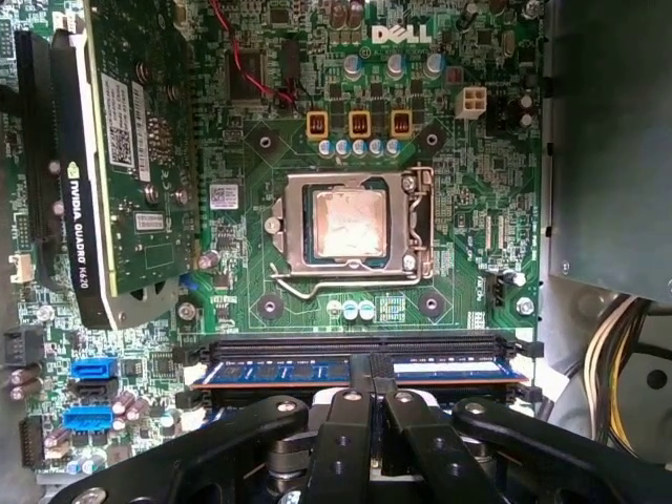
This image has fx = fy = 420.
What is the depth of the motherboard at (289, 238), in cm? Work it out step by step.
True span ≈ 24.4 cm
Edges: (12, 238), (538, 238)
Span in the image = 538 - 12 = 526 px
Distance = focal length * true span / span in the image = 420 * 24.4 / 526 = 19.5 cm
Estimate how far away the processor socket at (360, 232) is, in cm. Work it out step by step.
True span ≈ 7.3 cm
Edges: (272, 238), (433, 228)
Span in the image = sqrt((433 - 272)^2 + (238 - 228)^2) = 161 px
Distance = focal length * true span / span in the image = 420 * 7.3 / 161 = 19.0 cm
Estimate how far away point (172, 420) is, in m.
0.195
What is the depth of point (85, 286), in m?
0.123
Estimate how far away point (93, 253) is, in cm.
12.1
